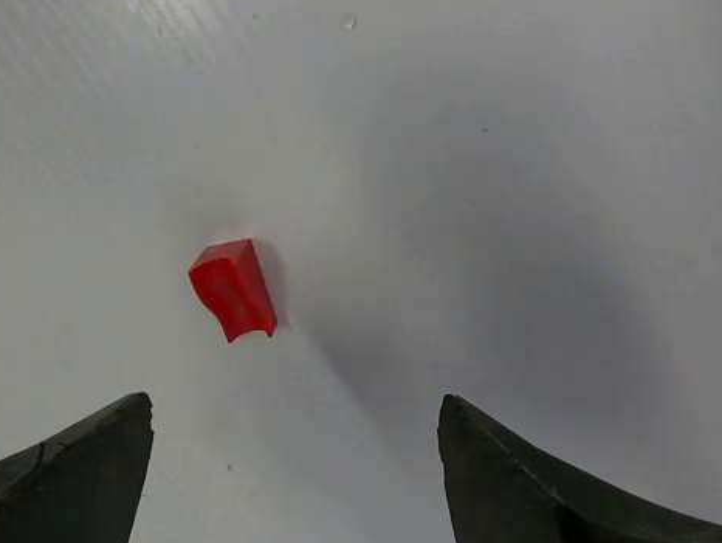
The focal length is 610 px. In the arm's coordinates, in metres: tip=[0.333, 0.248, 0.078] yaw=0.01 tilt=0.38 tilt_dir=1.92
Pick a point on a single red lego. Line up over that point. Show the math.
Single red lego: at (231, 289)
Going straight down, the gripper lands at: (324, 297)
Gap right in the image: about -0.027 m
Gap up in the image: about 0.007 m
Image right, in the arm's axes = (cos(yaw), sin(yaw)) = (cos(0.01), sin(0.01)) = (1.000, 0.010)
Image up, in the arm's axes = (-sin(yaw), cos(yaw)) = (-0.010, 1.000)
Move = gap right * image right + gap up * image up = -0.027 * (1.000, 0.010) + 0.007 * (-0.010, 1.000) = (-0.027, 0.007) m
New position = tip + move = (0.333, 0.248) + (-0.027, 0.007) = (0.306, 0.255) m
Distance to move = sqrt((-0.027)^2 + 0.007^2) = 0.028 m
Lined up before moving (within 0.02 m)? 0.028 >= 0.02, so no
